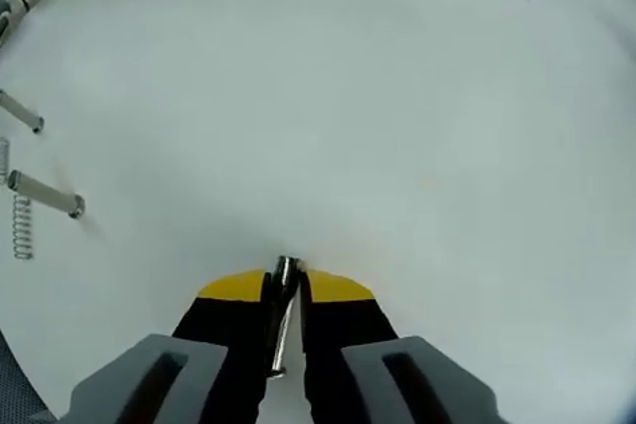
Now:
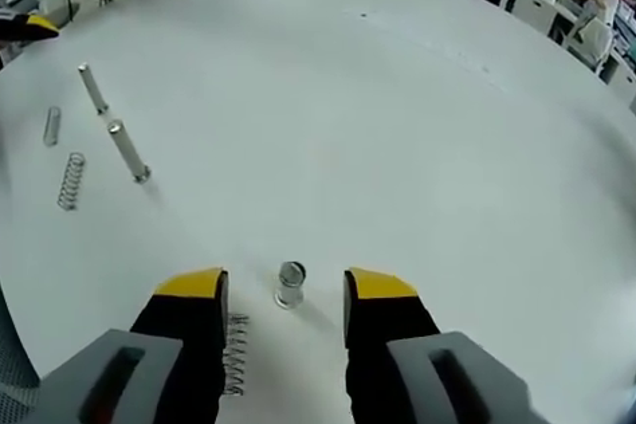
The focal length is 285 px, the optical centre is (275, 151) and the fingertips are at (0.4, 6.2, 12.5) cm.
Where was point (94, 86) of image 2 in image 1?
[20, 108]
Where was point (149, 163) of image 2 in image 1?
[82, 192]
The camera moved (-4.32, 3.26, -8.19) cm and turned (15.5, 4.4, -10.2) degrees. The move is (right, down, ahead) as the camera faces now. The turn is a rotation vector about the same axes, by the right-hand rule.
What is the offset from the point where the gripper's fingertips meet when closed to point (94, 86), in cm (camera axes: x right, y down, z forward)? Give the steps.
In image 1: (20, 108)
Lens distortion: too large to triangulate
Depth: about 24.2 cm
Right of the camera: about -18.3 cm
Down from the camera: about -6.5 cm
Offset = (right, down, depth) - fingertips = (-18.3, -6.5, 24.2) - (0.4, 6.2, 12.5) = (-18.7, -12.7, 11.7) cm
Between the fingers? no
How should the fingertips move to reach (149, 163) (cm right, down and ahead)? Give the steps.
In image 1: (82, 192)
Lens distortion: too large to triangulate
Depth: about 22.5 cm
Right of the camera: about -10.7 cm
Down from the camera: about 1.0 cm
Offset = (right, down, depth) - fingertips = (-10.7, 1.0, 22.5) - (0.4, 6.2, 12.5) = (-11.1, -5.2, 10.0) cm
Between the fingers? no
